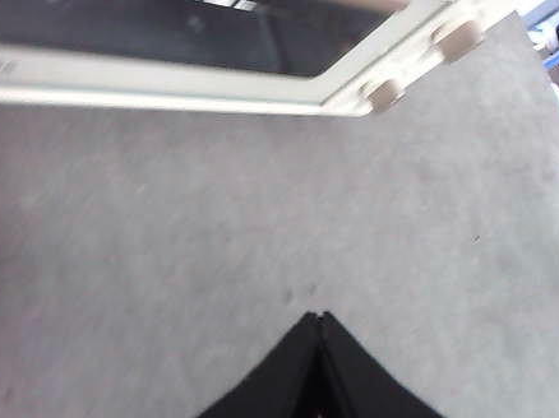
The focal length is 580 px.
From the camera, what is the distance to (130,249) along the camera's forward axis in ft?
1.206

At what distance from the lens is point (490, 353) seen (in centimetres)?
53.9

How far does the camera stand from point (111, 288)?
35.1cm

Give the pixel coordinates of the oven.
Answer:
(218, 10)

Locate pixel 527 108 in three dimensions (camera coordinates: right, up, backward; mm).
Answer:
(344, 139, -787)

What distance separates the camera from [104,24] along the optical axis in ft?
0.965

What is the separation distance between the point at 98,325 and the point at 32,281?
0.142 ft

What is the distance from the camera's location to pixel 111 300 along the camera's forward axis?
13.73 inches

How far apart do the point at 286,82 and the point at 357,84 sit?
0.063 m

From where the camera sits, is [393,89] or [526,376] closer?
[393,89]

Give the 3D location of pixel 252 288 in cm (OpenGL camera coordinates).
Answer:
(-1.9, -5.6, -40.8)

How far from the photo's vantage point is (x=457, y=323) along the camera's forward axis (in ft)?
1.731

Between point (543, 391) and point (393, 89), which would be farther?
point (543, 391)

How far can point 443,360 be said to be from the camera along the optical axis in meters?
0.497

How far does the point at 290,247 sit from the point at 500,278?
0.906 feet

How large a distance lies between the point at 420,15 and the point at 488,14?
5.4 cm

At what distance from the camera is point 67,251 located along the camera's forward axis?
34.5cm

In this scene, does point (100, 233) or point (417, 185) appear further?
point (417, 185)
